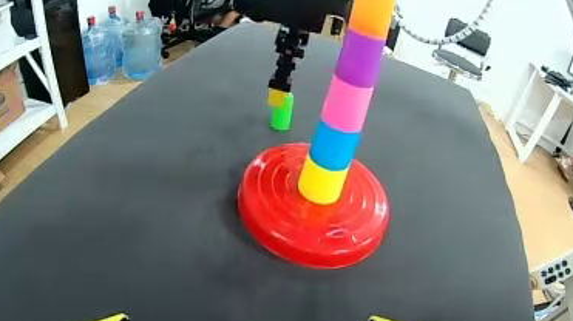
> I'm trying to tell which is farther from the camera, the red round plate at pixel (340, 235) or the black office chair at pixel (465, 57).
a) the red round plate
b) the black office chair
b)
